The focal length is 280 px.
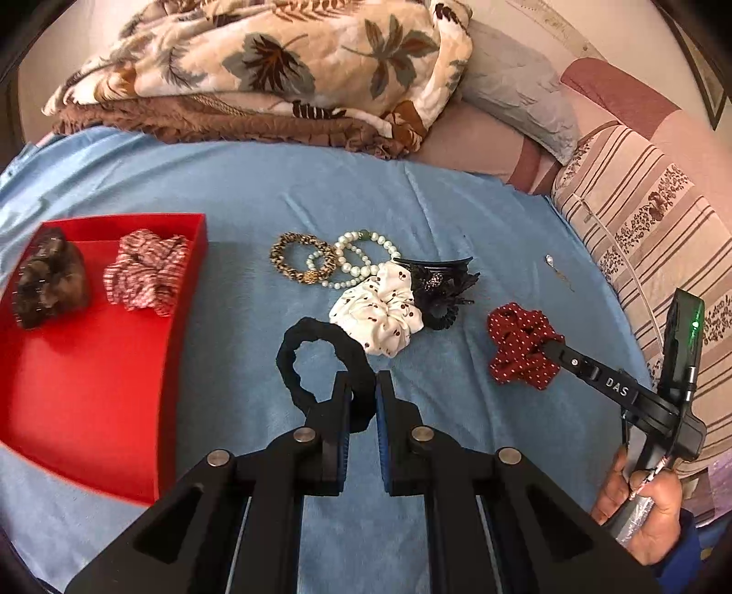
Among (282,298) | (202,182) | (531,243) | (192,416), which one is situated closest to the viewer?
(192,416)

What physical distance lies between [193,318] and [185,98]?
1.274ft

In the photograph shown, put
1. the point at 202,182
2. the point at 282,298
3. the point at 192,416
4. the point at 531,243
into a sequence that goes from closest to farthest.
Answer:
the point at 192,416, the point at 282,298, the point at 202,182, the point at 531,243

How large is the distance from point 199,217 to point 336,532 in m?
0.271

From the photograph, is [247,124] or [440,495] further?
[247,124]

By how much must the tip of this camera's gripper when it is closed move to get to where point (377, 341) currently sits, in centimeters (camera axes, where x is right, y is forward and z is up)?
(1.0, 7.4, 0.9)

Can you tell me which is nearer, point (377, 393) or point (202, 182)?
point (377, 393)

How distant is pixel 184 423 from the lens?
0.152m

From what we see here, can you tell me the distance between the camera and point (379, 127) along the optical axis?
16.19 inches

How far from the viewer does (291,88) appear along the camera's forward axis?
30.9cm

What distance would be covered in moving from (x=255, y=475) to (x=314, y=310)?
0.179 m

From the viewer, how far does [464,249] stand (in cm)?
34.5

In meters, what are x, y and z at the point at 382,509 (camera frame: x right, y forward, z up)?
(0.013, 0.157, -0.140)

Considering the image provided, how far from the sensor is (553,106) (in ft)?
1.273

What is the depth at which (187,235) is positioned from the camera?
0.219m

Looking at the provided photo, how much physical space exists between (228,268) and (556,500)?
0.268 meters

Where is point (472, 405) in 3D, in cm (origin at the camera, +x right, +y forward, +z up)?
(9.6, 22.5, -8.8)

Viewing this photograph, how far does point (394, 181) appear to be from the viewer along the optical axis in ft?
1.301

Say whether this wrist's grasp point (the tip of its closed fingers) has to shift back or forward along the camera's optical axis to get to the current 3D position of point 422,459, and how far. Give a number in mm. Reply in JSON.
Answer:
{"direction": "back", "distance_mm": 60}

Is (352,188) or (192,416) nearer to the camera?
(192,416)

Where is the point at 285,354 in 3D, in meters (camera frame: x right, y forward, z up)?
(-0.038, 0.131, -0.023)

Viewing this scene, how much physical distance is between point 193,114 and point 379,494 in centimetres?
54.7

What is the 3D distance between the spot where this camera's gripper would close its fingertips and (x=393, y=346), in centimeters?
9.1

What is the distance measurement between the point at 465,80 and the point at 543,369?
466 millimetres

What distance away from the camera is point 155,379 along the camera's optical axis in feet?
0.516

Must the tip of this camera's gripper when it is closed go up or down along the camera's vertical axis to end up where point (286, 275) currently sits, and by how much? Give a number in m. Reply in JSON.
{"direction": "up", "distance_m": 0.063}

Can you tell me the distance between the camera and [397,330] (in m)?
0.215
